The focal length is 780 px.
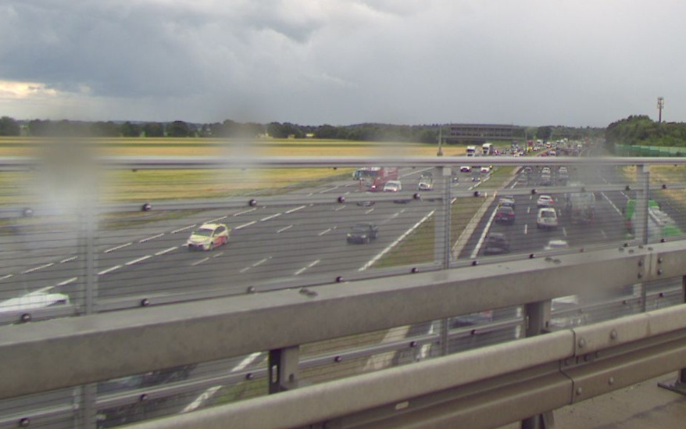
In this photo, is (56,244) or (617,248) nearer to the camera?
(56,244)

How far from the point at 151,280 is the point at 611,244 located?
145ft

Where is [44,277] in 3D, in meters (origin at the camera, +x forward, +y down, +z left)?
(47.37, 3.38, 16.99)

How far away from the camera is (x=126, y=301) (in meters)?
42.2

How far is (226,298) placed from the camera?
43.3 m

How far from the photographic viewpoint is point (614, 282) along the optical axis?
4451 centimetres

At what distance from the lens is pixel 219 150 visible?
361 cm

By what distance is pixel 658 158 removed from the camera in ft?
18.4

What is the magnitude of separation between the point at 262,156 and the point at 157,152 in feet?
1.67

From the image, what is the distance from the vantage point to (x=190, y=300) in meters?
42.9

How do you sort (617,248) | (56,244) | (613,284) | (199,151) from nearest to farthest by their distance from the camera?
(56,244) < (199,151) < (617,248) < (613,284)

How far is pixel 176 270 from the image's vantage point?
50.3 metres

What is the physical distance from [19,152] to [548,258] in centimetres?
5288

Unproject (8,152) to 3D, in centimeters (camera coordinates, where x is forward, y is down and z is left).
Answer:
(319, -24, 130)

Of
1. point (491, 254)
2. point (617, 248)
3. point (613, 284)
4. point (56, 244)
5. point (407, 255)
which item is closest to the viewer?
point (56, 244)

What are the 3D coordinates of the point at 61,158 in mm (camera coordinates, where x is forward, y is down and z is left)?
(3300, -227, 1136)

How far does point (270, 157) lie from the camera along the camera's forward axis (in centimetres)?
379

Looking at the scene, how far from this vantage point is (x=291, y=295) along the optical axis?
39.9 m

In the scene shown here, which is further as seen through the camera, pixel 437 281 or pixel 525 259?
pixel 525 259

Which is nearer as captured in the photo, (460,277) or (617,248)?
(617,248)

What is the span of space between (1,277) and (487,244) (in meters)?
30.8

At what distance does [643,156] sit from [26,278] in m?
46.0

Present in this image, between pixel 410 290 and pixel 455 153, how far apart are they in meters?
36.2
